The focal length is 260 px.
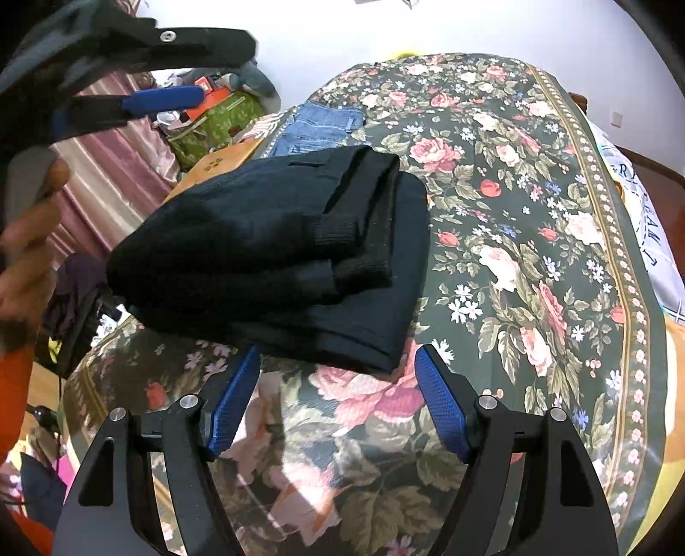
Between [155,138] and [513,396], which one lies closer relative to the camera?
[513,396]

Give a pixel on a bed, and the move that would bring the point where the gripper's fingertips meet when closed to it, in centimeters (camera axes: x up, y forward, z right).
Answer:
(534,256), offset (6.3, 7.3, 19.4)

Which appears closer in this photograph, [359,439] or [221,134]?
[359,439]

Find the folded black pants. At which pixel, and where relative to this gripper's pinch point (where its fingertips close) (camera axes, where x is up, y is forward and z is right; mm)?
(278, 256), offset (50, 0, -28)

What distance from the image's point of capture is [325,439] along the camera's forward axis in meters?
0.100

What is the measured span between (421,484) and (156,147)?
2.083 metres

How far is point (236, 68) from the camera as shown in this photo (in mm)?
1112

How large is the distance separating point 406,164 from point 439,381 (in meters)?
0.258

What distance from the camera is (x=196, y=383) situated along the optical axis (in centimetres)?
12.7

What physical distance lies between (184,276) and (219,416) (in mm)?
93

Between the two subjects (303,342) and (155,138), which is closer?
(303,342)

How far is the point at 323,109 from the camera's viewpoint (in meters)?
0.536

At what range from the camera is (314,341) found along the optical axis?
4.97 inches

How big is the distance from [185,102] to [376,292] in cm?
18.5

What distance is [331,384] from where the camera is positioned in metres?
0.120

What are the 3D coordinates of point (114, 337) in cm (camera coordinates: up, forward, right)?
(-5.1, 18.5, -21.1)

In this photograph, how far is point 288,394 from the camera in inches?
4.62

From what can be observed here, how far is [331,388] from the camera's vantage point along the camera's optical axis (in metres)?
0.118

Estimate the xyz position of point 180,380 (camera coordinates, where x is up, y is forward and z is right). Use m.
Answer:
(-0.057, 0.130, -0.091)
